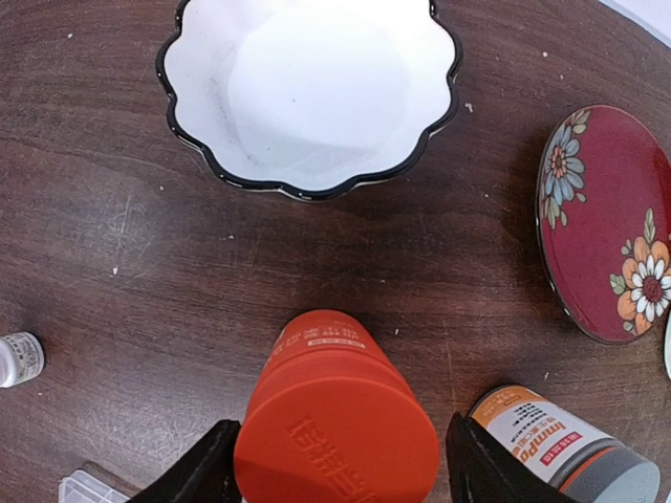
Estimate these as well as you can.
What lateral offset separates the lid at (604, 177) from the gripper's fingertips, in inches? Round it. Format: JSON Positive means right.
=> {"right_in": 7}
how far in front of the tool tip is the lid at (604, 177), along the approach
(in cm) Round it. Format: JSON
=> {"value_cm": 13}
